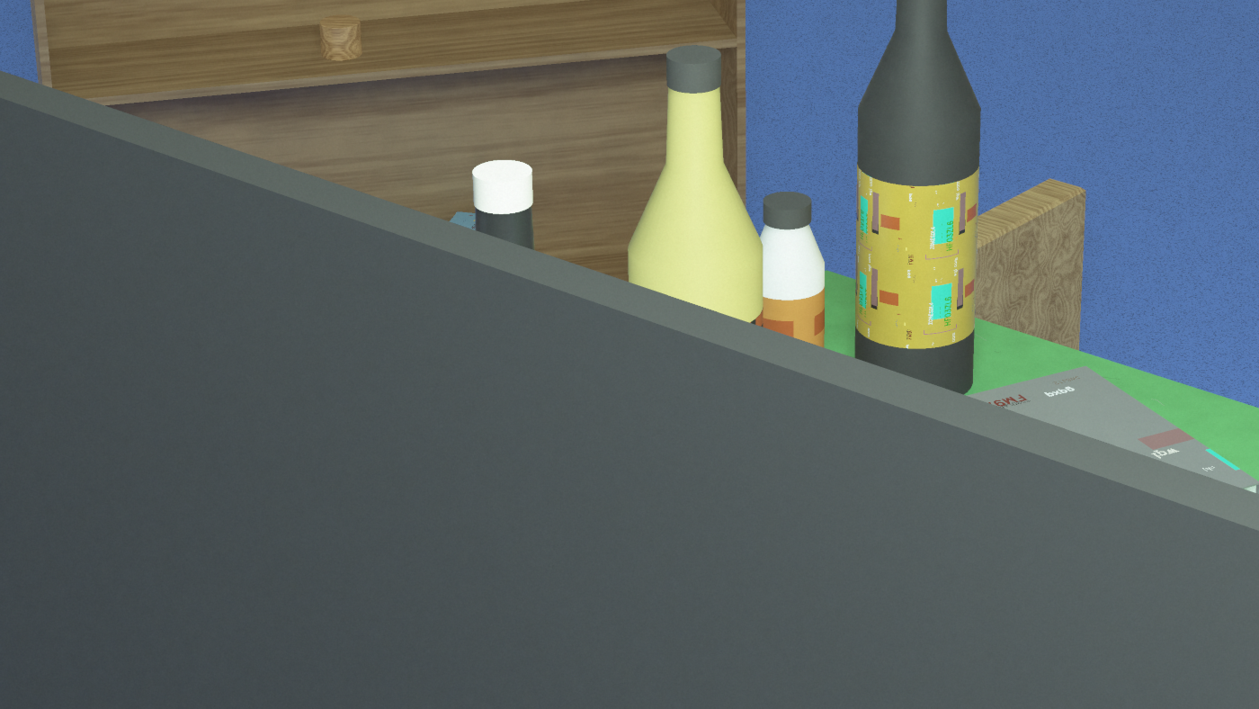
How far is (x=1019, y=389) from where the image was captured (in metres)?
2.098

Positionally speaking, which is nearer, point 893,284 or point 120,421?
point 120,421

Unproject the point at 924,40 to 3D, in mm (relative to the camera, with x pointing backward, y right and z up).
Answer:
(-2036, 180, 191)

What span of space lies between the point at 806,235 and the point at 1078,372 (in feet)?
0.664

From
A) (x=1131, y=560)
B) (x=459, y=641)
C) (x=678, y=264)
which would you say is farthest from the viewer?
(x=678, y=264)

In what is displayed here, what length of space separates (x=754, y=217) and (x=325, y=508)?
8.897 ft

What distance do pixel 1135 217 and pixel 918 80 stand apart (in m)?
1.955

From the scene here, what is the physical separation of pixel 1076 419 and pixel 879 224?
6.74 inches

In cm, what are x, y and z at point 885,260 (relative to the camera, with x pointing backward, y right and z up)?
(-208.2, 15.9, 5.8)

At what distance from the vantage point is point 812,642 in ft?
3.687

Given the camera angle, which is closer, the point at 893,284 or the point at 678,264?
the point at 678,264

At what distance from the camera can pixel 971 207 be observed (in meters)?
2.078

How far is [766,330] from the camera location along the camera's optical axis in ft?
3.658

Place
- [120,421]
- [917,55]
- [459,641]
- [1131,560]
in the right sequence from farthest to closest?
[917,55]
[120,421]
[459,641]
[1131,560]

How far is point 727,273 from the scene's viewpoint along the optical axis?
185.2 cm

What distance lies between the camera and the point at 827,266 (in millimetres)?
3831

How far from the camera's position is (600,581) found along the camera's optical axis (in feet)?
3.887

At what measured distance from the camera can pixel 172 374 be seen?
131.1 centimetres

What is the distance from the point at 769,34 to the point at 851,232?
2.252 ft

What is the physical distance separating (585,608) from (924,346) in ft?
3.057

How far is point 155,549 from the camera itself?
4.459ft

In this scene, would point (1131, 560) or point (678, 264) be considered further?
point (678, 264)

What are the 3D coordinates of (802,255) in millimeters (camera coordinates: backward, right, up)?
(-2060, 107, 61)
